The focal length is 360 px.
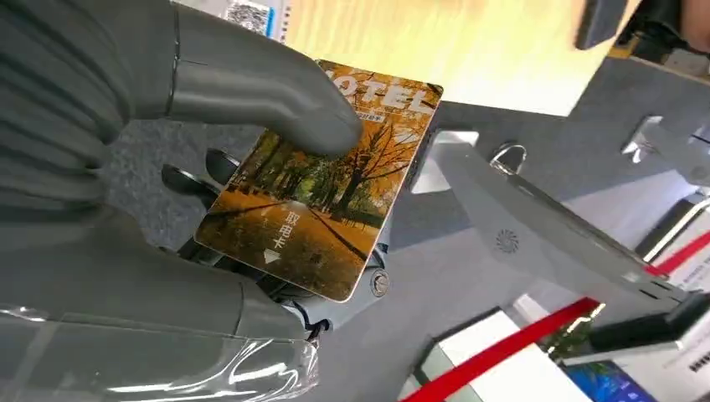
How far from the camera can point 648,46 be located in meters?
2.035

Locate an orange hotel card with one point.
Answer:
(322, 179)

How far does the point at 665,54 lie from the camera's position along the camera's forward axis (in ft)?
6.999
